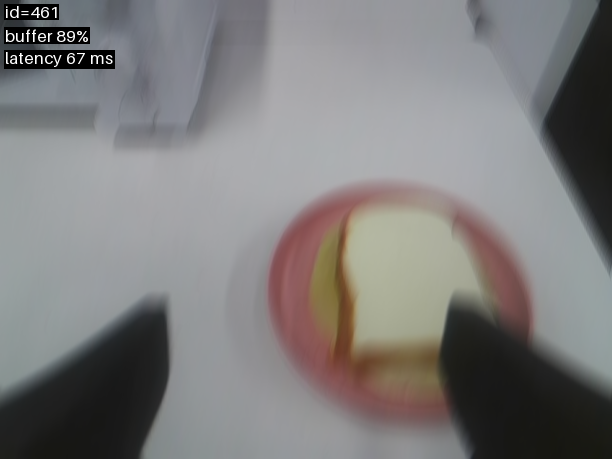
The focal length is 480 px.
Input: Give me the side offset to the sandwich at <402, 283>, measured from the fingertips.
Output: right: 76 mm
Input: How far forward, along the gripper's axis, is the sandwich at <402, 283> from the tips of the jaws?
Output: 210 mm
